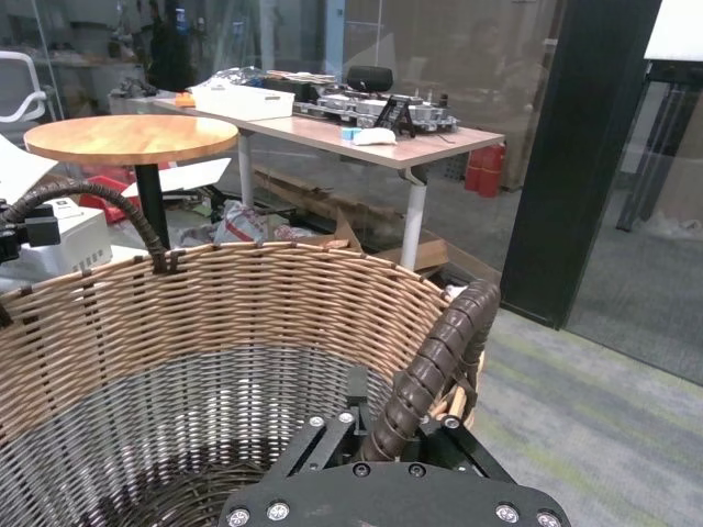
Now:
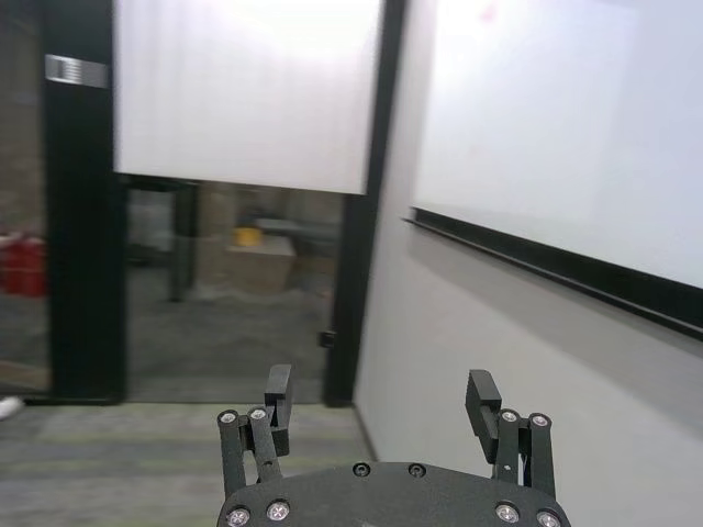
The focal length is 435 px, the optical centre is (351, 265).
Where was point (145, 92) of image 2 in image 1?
out of view
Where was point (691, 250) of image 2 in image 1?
out of view
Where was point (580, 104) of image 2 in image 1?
out of view
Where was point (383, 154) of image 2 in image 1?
out of view
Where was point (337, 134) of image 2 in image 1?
out of view
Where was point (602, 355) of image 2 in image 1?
out of view
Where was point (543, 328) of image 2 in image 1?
out of view
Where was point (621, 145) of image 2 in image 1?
out of view
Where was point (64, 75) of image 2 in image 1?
out of view
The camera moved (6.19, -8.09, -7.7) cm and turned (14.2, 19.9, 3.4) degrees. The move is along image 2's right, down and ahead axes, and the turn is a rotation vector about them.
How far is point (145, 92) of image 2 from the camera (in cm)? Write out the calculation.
Match in image 1: out of view, so can't triangulate
Depth by eye: about 162.5 cm
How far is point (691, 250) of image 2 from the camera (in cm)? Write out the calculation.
Match in image 1: out of view, so can't triangulate
Depth by eye: about 55.9 cm
